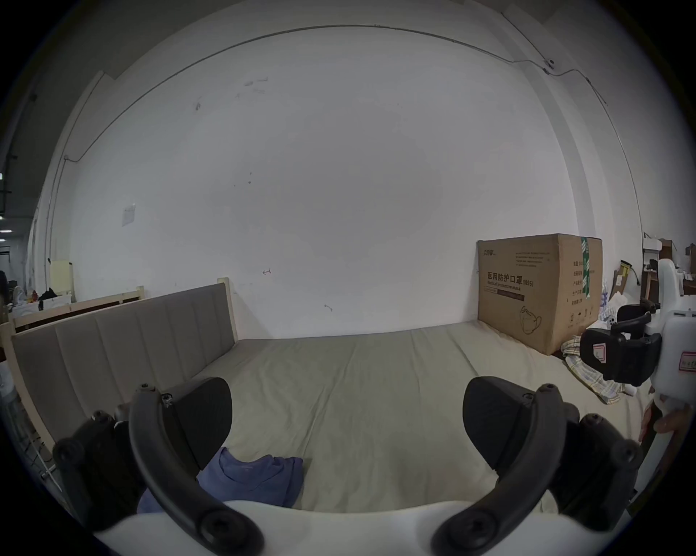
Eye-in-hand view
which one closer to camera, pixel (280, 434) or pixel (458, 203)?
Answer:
Pixel (280, 434), I think.
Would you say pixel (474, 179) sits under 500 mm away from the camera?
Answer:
no
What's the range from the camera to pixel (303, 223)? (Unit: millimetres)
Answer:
1076 mm or so.
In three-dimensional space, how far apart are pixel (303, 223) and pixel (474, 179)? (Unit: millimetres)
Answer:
Estimated: 1073 mm.
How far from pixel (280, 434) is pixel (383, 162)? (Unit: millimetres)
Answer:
It comes to 1276 mm.
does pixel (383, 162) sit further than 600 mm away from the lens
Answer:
yes
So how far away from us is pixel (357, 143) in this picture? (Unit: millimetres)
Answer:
It's 1021 mm away.
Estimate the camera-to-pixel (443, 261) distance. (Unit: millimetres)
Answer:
Maybe 1097 mm.
